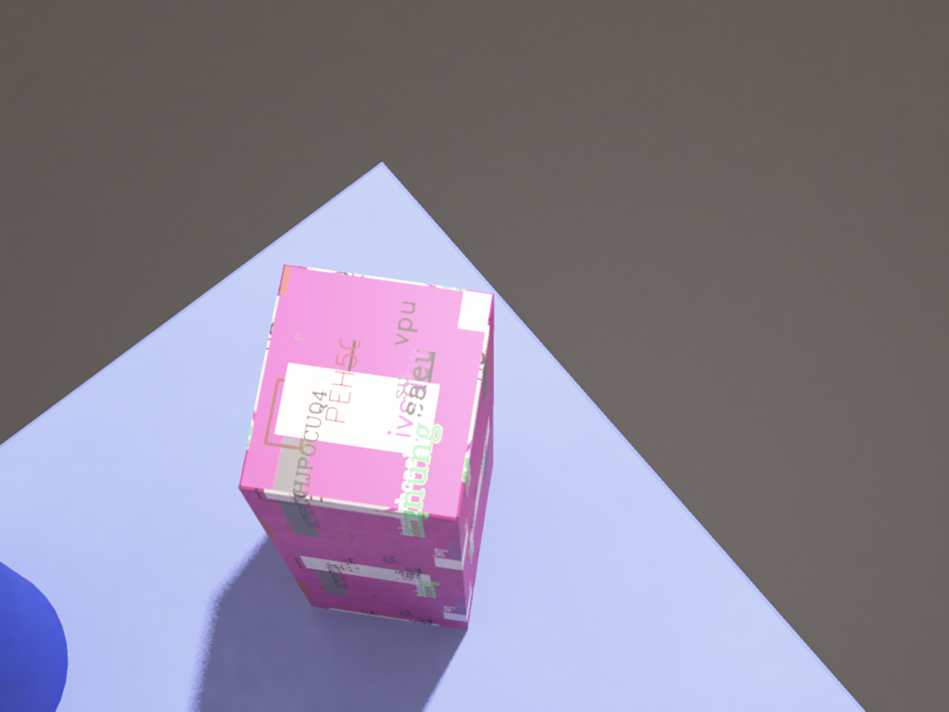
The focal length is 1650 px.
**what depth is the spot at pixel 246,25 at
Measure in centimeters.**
160.4 centimeters

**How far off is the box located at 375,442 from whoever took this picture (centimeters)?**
50.6 centimeters

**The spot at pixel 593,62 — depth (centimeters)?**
158.8 centimeters

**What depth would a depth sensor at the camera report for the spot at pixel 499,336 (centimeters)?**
74.7 centimeters

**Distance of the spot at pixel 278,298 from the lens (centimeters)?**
52.1 centimeters

